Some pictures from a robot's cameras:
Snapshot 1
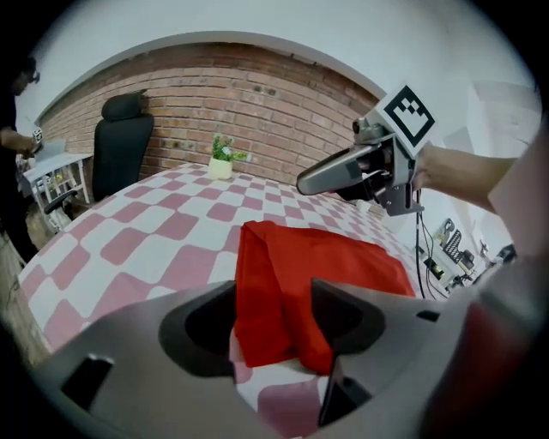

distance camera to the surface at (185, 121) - 0.502 meters
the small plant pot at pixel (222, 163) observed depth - 0.472 meters
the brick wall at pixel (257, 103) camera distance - 0.504 meters
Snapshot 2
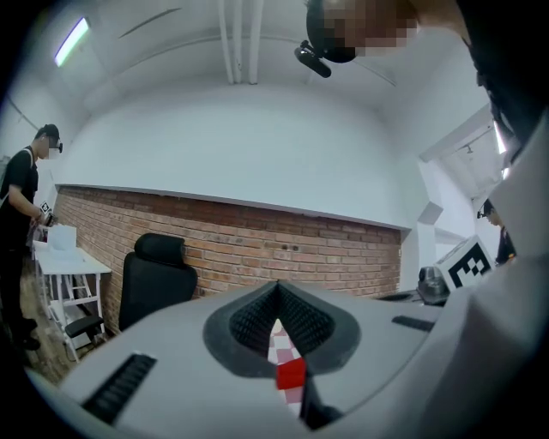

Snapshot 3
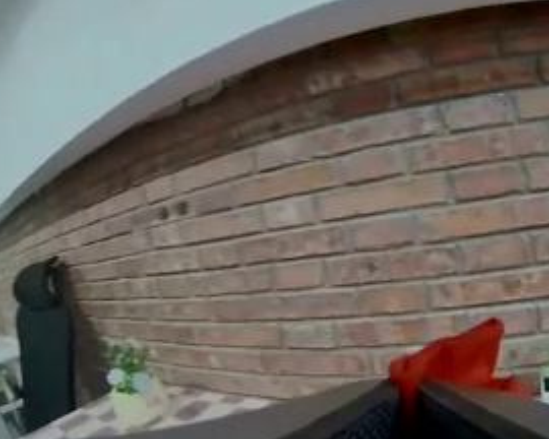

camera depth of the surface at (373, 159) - 0.502 meters
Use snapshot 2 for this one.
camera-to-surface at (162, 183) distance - 0.662 meters
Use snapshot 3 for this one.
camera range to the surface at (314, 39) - 0.492 meters
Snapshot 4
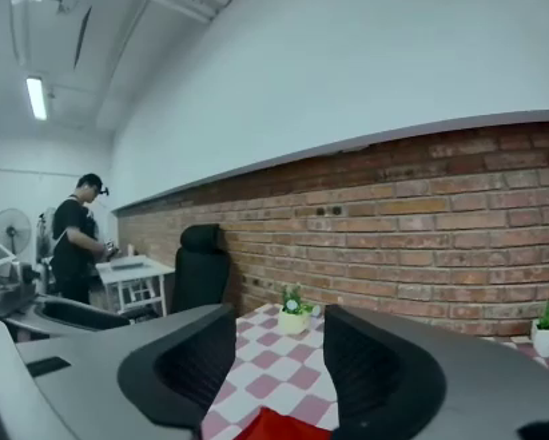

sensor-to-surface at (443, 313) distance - 0.523 meters
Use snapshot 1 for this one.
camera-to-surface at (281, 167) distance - 0.677 meters
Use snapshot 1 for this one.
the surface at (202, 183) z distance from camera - 0.419 meters
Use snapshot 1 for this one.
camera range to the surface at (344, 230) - 0.413 meters
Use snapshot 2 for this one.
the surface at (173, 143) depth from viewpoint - 0.737 meters
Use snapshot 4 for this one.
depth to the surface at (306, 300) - 0.863 meters
